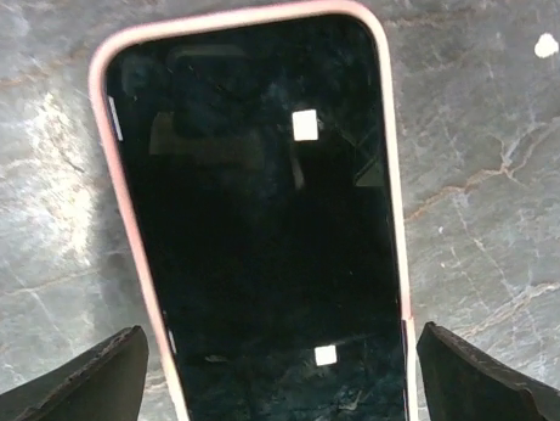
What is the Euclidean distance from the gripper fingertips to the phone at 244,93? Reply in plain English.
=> Roughly 68 millimetres.
